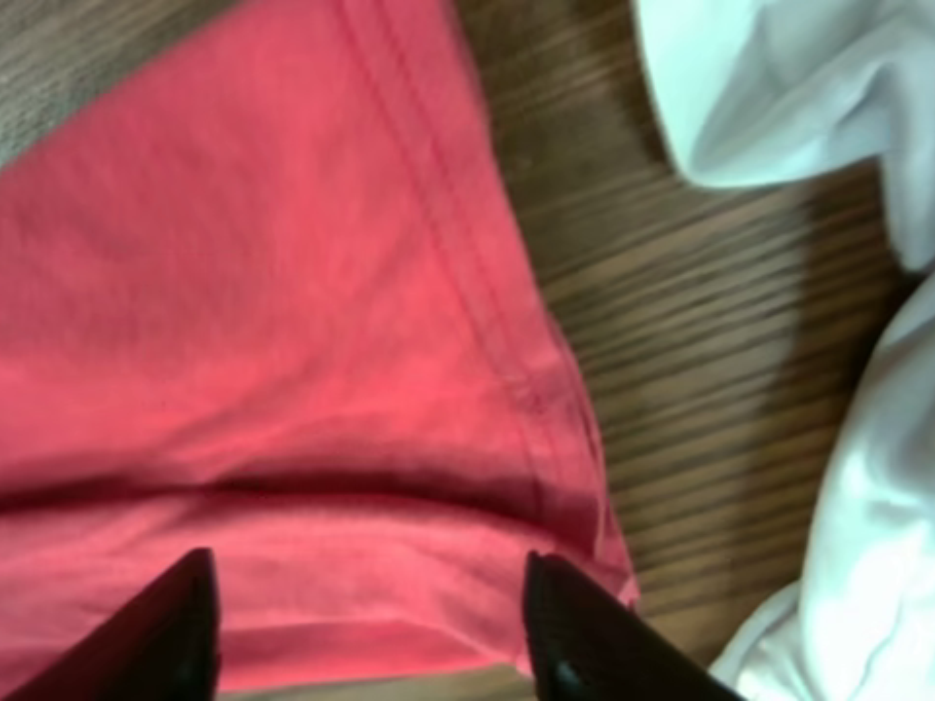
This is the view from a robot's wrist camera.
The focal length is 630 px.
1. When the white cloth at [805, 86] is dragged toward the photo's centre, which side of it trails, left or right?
right
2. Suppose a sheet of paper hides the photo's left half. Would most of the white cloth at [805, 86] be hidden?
no
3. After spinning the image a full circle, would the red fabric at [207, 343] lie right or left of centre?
left
